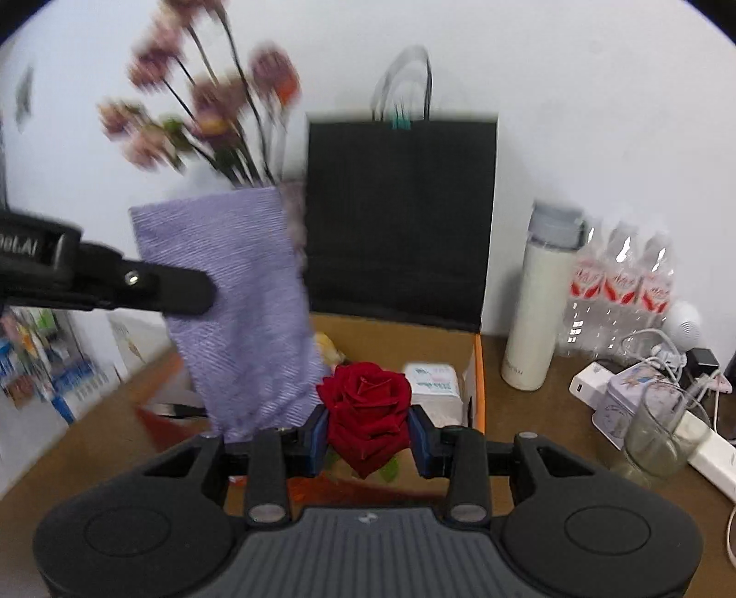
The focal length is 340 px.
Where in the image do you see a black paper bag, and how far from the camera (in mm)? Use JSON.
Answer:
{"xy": [400, 216], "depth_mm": 404}

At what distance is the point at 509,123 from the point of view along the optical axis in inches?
15.10

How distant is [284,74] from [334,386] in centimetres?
36.5

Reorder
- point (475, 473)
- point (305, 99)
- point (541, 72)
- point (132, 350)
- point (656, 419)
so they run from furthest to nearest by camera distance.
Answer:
point (132, 350), point (305, 99), point (541, 72), point (656, 419), point (475, 473)

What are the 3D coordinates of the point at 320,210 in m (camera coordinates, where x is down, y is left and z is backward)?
(-0.161, 0.067, -0.436)

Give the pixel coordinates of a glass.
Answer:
(663, 433)

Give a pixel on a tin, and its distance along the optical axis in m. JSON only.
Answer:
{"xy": [626, 396], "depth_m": 0.295}

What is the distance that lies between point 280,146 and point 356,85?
0.155 meters

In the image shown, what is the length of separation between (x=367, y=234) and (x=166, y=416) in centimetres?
31.9

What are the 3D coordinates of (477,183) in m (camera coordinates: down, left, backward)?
(-0.165, -0.120, -0.345)

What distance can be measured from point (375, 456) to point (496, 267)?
17.43 inches

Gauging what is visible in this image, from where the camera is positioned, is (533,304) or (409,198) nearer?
(533,304)

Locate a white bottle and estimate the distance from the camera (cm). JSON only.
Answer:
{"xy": [538, 304], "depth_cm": 35.4}

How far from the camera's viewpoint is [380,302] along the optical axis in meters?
0.468

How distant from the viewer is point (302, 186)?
17.92 inches

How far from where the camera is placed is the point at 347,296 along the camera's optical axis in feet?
1.581

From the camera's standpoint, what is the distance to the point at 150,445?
319mm

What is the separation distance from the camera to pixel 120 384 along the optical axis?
40.9cm

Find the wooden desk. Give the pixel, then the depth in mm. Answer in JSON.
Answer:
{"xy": [529, 414], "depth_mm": 369}

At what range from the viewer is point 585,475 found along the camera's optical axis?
0.066m

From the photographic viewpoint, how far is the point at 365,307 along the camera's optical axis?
480 mm

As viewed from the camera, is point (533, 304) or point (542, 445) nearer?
point (542, 445)

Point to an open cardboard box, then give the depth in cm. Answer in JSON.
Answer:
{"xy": [479, 368], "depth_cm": 33.5}
